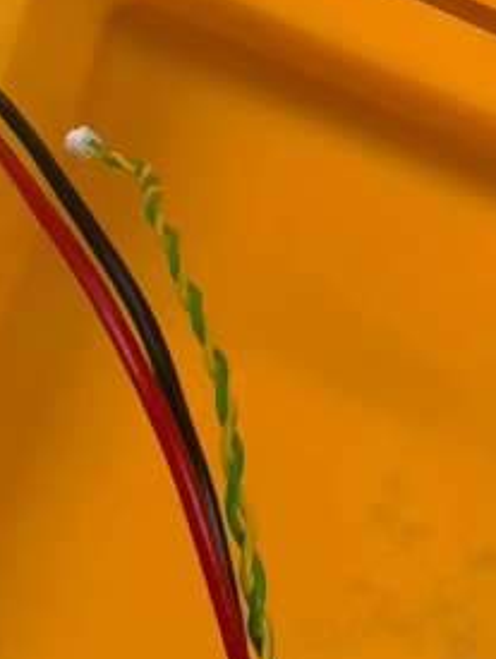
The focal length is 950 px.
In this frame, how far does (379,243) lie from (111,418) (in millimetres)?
94

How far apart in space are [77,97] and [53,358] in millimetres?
75

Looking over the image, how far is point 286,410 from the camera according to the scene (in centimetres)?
28.0

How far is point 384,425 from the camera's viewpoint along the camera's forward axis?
279mm

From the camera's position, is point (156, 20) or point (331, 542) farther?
point (331, 542)

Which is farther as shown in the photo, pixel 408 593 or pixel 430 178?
pixel 408 593

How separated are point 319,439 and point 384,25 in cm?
12.9

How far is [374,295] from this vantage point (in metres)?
0.27

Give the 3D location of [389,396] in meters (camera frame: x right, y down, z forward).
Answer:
(0.042, 0.020, 0.277)

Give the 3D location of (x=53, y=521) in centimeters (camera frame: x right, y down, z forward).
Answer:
(-6.0, 5.9, 29.1)

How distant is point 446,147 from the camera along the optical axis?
0.859 ft

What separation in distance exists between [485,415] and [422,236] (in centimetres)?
5.7

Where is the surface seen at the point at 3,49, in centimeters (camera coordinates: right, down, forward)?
(-5.0, -5.8, 19.7)

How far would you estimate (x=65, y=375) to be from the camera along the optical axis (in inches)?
11.06

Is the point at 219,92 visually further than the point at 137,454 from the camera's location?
No

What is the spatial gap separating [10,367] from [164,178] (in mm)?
73

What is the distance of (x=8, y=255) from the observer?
264 millimetres

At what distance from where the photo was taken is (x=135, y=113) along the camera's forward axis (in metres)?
0.26

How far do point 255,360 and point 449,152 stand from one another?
0.08 metres

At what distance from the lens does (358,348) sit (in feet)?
0.90

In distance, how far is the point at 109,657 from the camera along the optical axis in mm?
300
